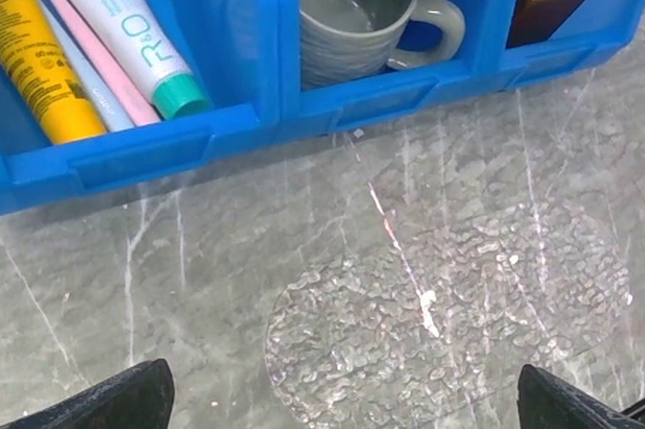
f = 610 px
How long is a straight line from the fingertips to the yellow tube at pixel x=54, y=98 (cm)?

27.0 centimeters.

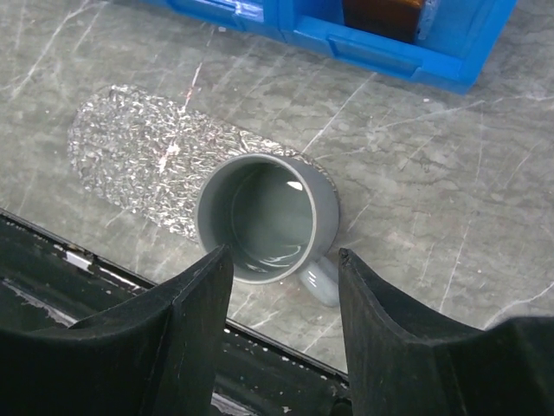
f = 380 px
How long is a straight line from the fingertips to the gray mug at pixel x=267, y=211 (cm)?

19.3 centimeters.

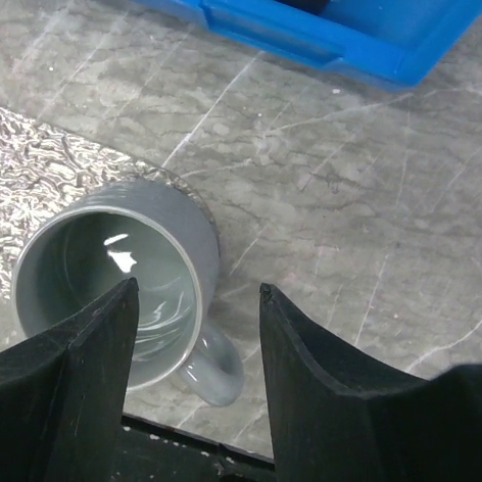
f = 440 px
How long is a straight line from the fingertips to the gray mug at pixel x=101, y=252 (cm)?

14.5 centimeters.

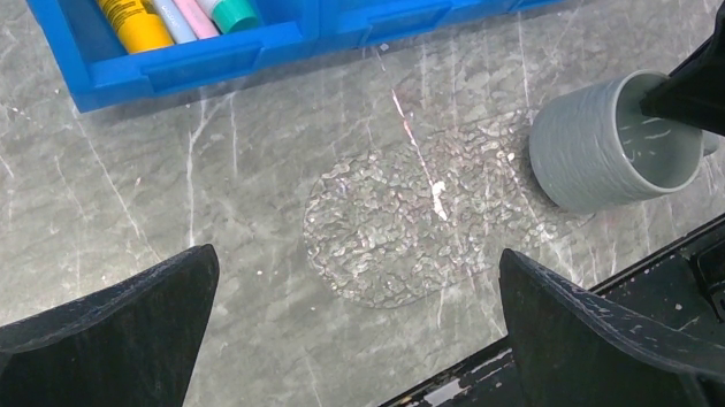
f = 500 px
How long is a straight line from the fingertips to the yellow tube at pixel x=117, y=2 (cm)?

26.8 centimeters.

